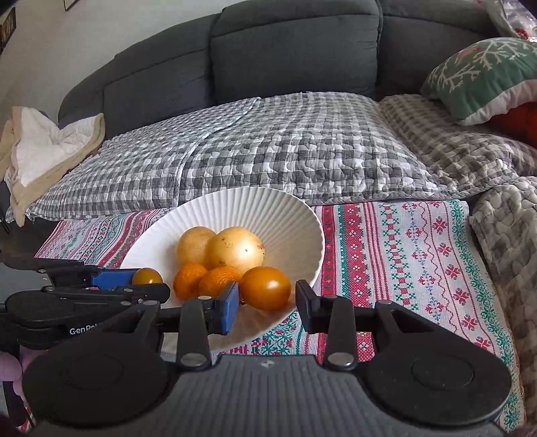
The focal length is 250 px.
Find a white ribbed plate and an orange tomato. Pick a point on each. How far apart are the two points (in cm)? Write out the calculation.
White ribbed plate: at (289, 229), depth ≈ 24.6 cm
Orange tomato: at (263, 287), depth ≈ 14.5 cm
Gap in the image plane ≈ 4.1 cm
Depth gap = 24.6 − 14.5 = 10.1 cm
Distance = √(gap in the image plane² + depth gap²) = √(4.1² + 10.1²) = 10.9 cm
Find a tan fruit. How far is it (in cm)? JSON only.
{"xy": [191, 249], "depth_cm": 23.2}
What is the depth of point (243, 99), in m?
0.756
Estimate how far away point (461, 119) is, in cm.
26.9
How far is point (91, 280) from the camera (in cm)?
17.8
